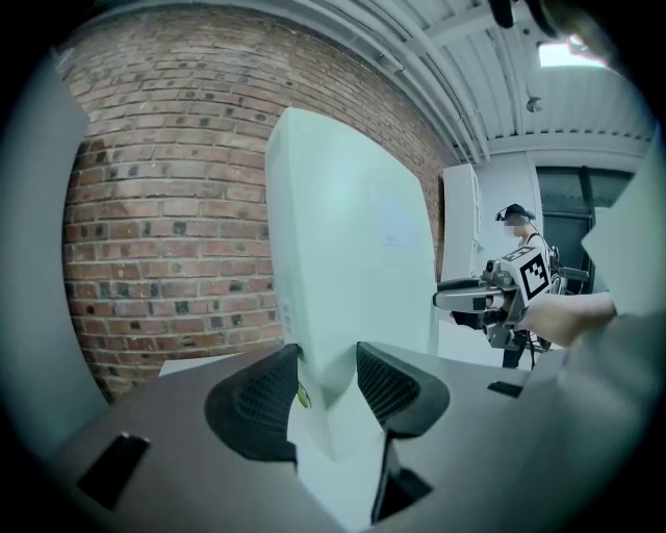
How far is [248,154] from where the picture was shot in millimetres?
414

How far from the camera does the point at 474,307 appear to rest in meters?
0.172

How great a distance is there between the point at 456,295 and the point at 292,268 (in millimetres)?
226

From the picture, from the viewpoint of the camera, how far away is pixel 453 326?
2.219 feet

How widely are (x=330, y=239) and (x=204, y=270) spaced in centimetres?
47.0

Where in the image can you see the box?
(342, 260)

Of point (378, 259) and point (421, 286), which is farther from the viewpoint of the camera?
point (421, 286)

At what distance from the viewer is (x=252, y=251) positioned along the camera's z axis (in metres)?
0.470

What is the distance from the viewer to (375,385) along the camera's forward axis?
0.288 feet

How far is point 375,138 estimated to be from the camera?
2.330 ft

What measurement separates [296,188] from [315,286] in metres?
0.072

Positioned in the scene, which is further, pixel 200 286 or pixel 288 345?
pixel 200 286

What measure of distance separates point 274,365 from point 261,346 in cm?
53.9

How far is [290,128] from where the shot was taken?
0.107 meters

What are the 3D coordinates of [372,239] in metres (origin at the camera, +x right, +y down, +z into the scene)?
(0.036, -0.023, 0.132)

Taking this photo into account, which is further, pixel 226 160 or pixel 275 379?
pixel 226 160

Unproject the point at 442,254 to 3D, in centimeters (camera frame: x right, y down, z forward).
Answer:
(106.3, -11.9, 130.8)

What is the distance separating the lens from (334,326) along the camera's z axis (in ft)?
0.366
